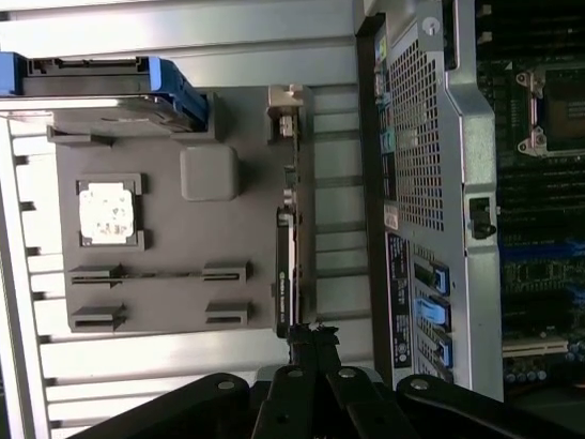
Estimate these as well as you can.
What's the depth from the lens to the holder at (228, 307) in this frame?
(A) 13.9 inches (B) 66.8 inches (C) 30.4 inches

(A) 13.9 inches

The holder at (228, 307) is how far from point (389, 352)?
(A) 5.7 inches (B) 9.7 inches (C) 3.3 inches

(A) 5.7 inches

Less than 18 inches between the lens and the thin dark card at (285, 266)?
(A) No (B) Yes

(B) Yes

